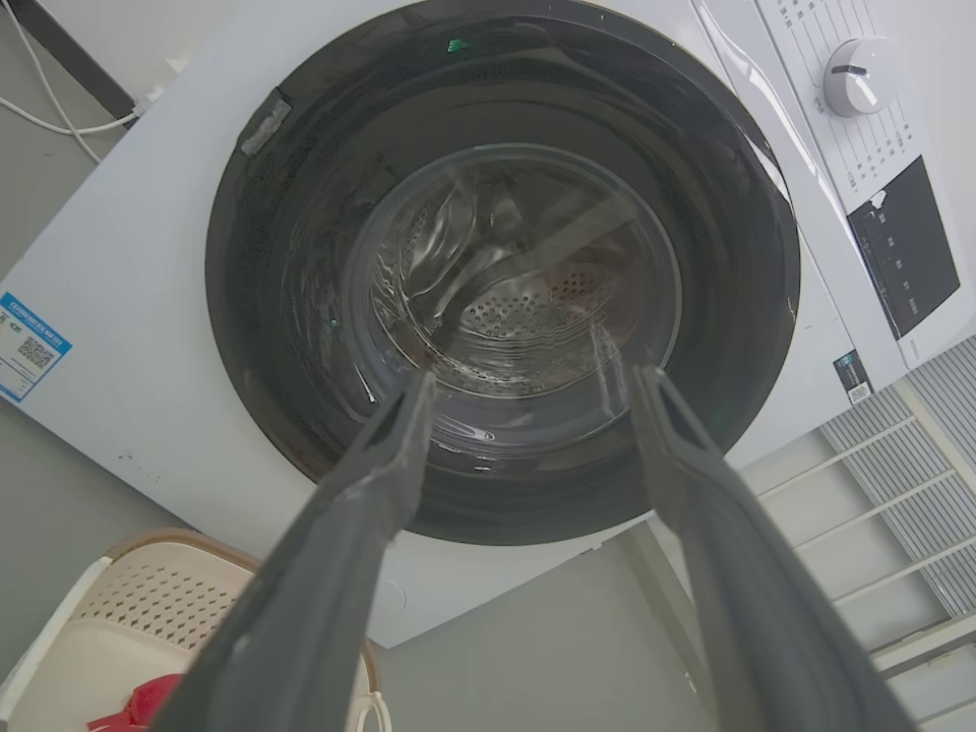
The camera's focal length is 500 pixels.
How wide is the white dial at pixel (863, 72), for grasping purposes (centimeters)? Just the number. 6.1
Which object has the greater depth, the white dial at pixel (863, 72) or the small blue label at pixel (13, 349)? small blue label
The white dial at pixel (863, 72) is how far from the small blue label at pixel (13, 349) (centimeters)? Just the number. 78.4
